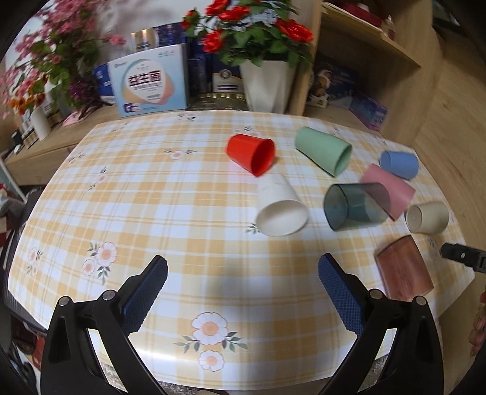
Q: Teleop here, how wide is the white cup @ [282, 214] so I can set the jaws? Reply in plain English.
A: Close to 0.055 m.
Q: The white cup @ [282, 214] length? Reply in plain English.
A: Around 0.081 m long.
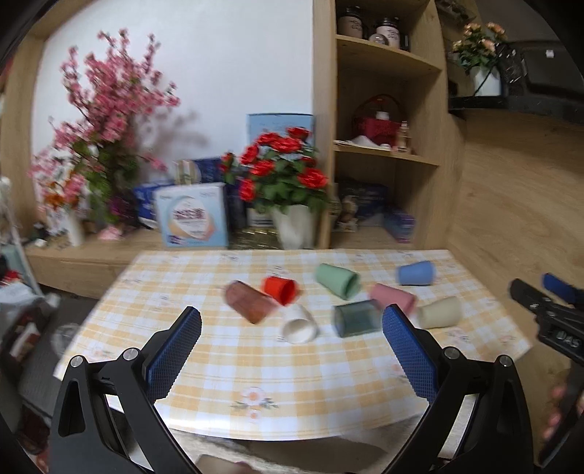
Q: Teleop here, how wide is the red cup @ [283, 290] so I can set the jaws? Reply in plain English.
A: Close to 0.053 m.
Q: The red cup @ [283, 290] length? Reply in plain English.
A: Around 0.084 m long.
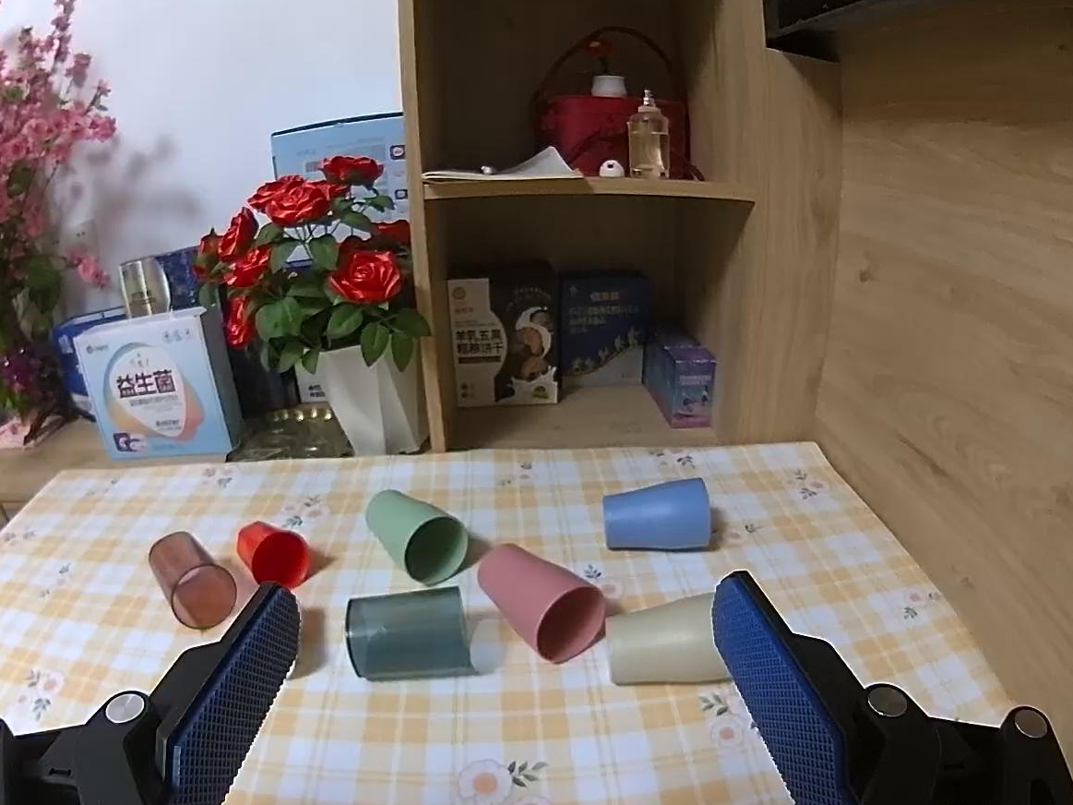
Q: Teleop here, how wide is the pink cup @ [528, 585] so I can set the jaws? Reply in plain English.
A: Close to 0.062 m.
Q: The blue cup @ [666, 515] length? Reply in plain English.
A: Around 0.104 m long.
